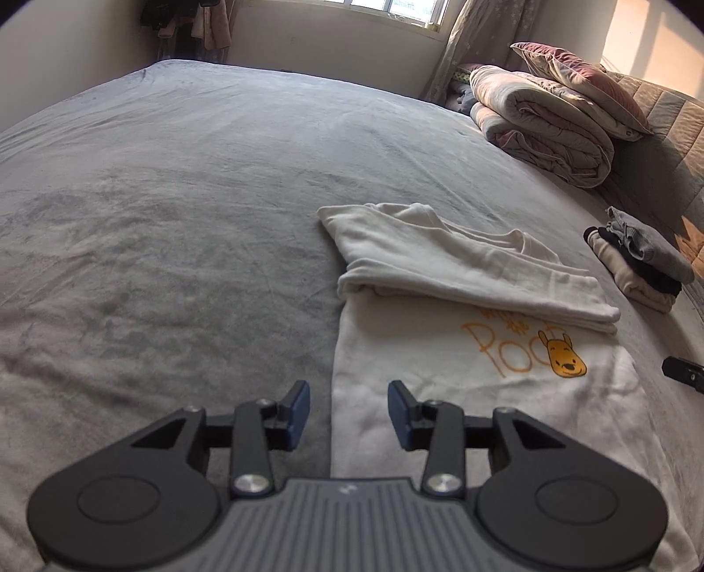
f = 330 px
what is distance of the spot at (x=525, y=209) to the camera
In m, please. No need to be exact. -> 0.52
between the spot at (x=562, y=195) and the spot at (x=403, y=91) which is further from camera -> spot at (x=403, y=91)
Tell me how much more distant the spot at (x=262, y=144) is than the spot at (x=232, y=343). In m, please. No need to be exact. -> 0.24
Find the distance between the spot at (x=403, y=91) and the spot at (x=525, y=209). In m, please. No need to be exact. -> 2.07
What depth would a depth sensor at the camera report for the spot at (x=449, y=205)? In m, please. No need to be exact. -> 0.43
Looking at this photo, what's the depth of the spot at (x=247, y=186)? In m, please. No need to be exact. -> 0.34
Q: distance between the spot at (x=262, y=144) and the spot at (x=562, y=195)? In m, please. No need to be exact. -> 0.77
